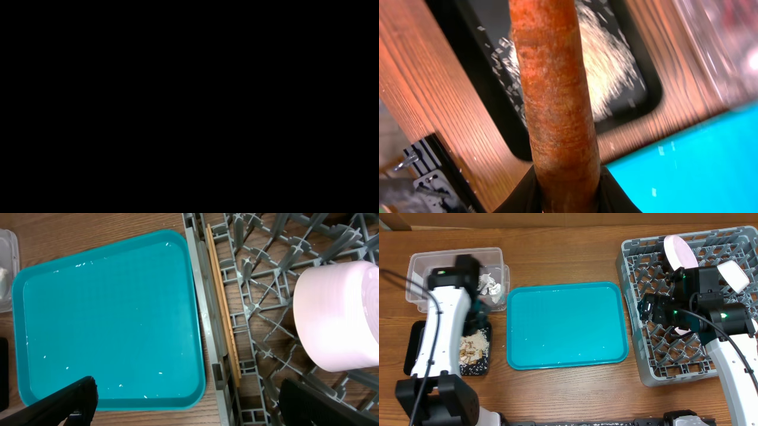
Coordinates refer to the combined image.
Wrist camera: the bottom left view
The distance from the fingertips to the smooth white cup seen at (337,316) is 15.7 centimetres.
